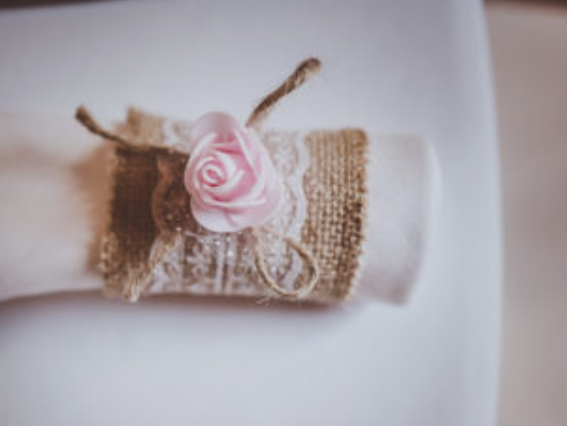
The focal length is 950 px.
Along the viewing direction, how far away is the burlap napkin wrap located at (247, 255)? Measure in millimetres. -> Approximately 293 millimetres
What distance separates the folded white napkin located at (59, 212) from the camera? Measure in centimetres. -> Approximately 30.4 centimetres
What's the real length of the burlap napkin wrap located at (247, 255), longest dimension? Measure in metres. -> Approximately 0.080 metres
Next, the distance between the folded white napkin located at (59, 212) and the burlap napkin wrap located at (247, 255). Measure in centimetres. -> Approximately 6.2 centimetres
